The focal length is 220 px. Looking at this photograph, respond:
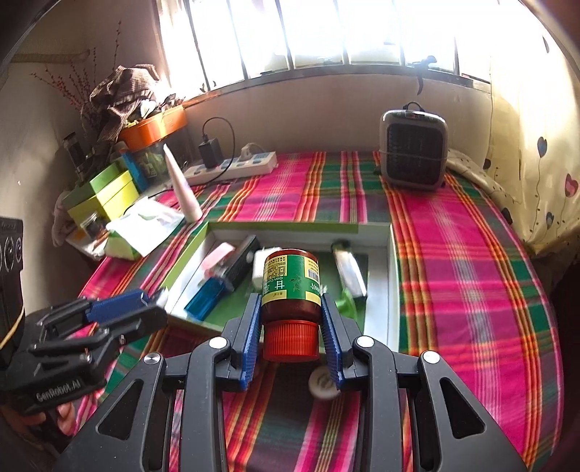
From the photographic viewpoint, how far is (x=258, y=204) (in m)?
0.373

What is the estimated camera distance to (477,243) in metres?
0.225

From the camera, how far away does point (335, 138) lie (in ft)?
1.705

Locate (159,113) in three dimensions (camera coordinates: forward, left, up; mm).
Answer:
(491, 379, 383)

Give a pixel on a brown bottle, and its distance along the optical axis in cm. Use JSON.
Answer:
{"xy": [291, 286], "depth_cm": 10.6}

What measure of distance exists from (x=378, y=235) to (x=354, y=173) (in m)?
0.214

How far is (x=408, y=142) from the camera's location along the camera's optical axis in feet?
0.953

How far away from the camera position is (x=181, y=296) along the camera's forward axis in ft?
0.820

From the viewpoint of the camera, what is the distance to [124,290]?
0.280 m

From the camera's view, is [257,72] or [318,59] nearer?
[318,59]

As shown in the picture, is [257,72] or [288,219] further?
[257,72]

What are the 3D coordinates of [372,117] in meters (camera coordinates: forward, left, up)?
(0.451, -0.203, 0.306)

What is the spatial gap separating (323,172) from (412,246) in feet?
0.829

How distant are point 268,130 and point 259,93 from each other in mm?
113

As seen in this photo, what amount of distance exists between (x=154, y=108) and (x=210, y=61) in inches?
8.71

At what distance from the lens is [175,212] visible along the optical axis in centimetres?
39.4

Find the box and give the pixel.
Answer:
(393,275)

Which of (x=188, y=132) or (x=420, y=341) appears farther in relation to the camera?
(x=188, y=132)

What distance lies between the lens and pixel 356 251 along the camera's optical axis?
10.00 inches
